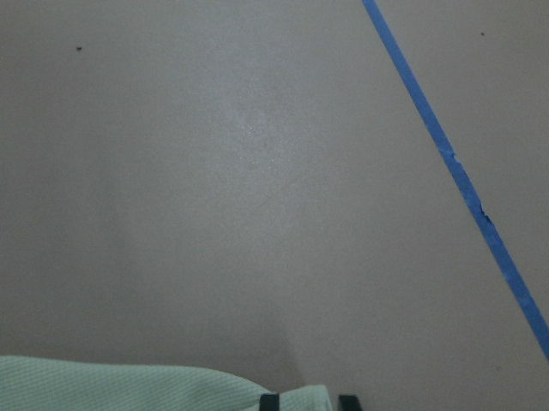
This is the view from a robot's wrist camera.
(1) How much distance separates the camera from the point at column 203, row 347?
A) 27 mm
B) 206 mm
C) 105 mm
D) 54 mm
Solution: B)
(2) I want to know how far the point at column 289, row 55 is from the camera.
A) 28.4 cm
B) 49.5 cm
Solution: A)
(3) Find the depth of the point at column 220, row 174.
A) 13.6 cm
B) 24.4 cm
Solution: B)
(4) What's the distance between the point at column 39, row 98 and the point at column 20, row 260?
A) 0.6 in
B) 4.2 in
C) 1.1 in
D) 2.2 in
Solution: B)
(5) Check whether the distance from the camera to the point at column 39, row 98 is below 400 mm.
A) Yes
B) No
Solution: A)
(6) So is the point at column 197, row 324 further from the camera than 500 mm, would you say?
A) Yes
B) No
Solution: B)
